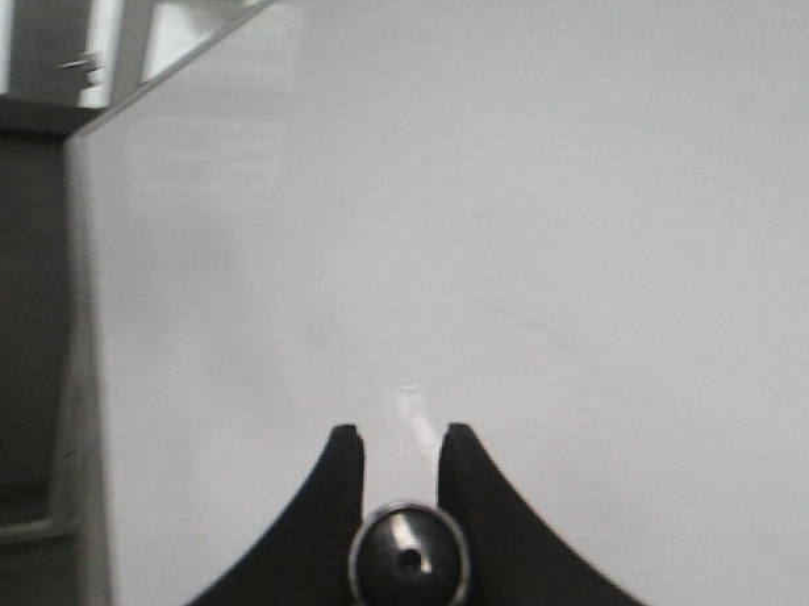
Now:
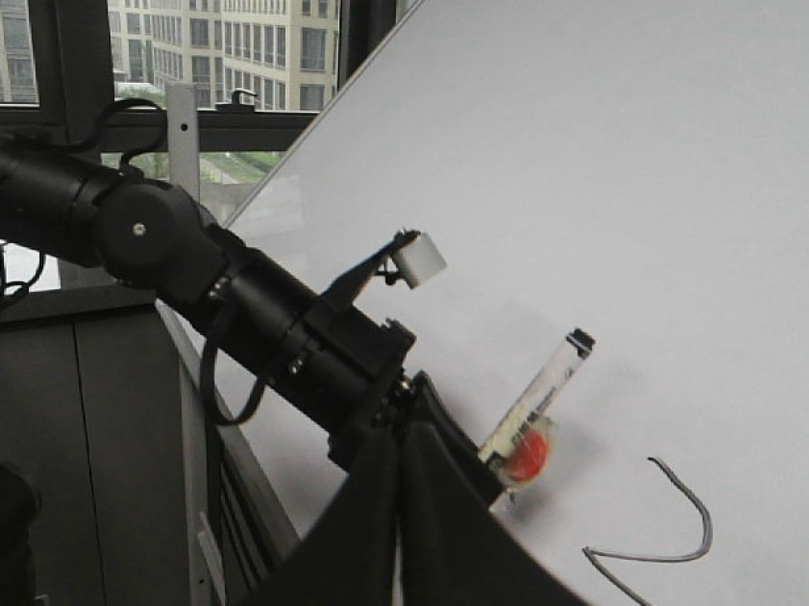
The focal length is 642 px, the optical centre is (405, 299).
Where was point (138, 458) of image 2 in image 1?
[21, 313]
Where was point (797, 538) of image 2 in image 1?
out of view
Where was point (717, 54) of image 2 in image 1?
out of view
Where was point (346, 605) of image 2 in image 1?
on the gripper
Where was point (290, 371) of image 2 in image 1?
moved
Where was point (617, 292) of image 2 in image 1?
[654, 377]
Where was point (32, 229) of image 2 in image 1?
moved
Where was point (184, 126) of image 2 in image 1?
out of view
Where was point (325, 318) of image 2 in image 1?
moved
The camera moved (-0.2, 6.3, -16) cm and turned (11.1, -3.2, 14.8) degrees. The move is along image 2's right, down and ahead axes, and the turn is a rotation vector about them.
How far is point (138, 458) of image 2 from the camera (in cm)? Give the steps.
In image 1: (21, 313)
Lens distortion: small
Corrected for the turn = (21, 313) rotated by (-11.1, 3.2, -14.8) degrees = (87, 531)
Disparity in y = 531 − 458 = 73 px
Pixels from centre = 531 − 299 = 232 px
Depth = (focal length × move down − pixels from centre × move ahead) ÷ disparity = (642 × 6.3 − 232 × (-16)) ÷ 73 = (4044.6 − (-3712)) ÷ 73 = 7756.6 ÷ 73 = 106.3 cm
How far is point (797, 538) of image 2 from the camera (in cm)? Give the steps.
In image 1: out of view, so can't triangulate
Depth by eye ≈ 30.4 cm
